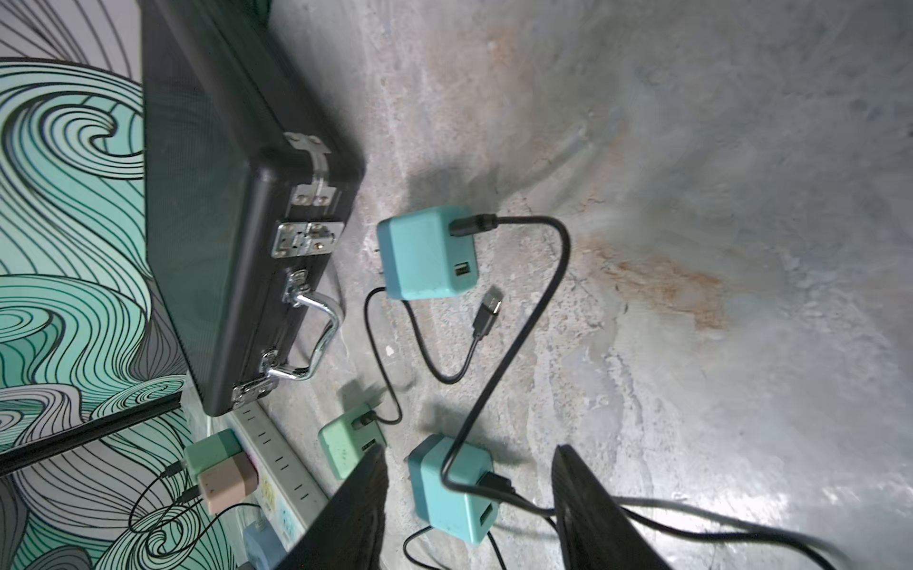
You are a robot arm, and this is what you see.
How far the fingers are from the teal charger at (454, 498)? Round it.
~10 cm
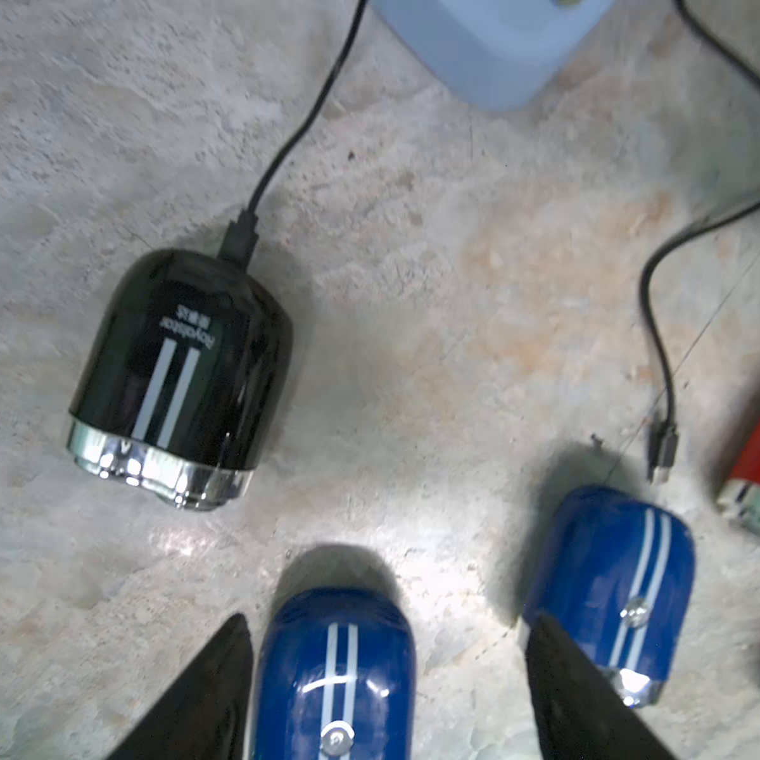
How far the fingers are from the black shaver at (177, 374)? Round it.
~8 cm
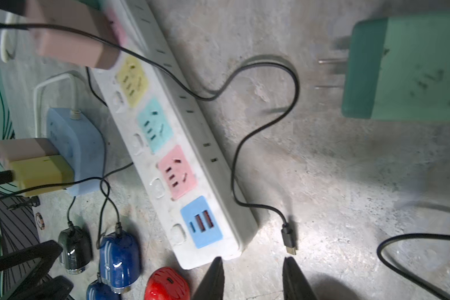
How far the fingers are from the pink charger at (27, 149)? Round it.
~32 cm
